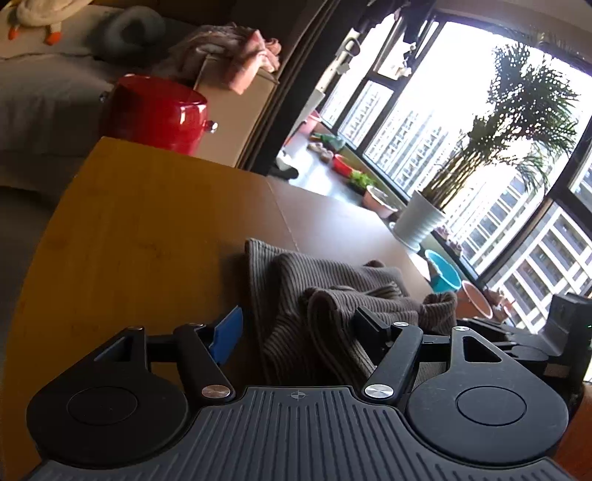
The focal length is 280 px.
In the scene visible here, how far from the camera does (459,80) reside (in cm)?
196.2

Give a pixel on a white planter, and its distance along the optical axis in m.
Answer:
(417,222), 1.864 m

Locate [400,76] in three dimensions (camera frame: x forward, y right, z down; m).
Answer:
(2.540, 1.162, -1.895)

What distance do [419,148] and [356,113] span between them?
3.778 ft

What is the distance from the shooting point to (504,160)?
1.503 meters

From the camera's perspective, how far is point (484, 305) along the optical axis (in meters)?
1.410

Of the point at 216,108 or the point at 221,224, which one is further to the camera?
the point at 216,108

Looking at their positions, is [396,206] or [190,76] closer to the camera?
[190,76]

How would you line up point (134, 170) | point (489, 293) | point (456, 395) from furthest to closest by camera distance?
point (489, 293)
point (134, 170)
point (456, 395)

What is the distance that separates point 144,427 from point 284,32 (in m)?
1.216

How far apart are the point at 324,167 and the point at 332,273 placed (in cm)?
262.3

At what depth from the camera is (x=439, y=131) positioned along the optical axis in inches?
88.57

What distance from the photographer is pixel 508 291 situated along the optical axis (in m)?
1.624

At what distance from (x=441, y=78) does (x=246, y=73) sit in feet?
8.140

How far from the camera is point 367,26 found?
2.505 m

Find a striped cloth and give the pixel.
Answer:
[332, 292]

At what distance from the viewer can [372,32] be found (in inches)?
114.69

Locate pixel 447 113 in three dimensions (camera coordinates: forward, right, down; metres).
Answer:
(2.152, 1.437, -1.261)

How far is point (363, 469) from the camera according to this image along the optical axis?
38 millimetres
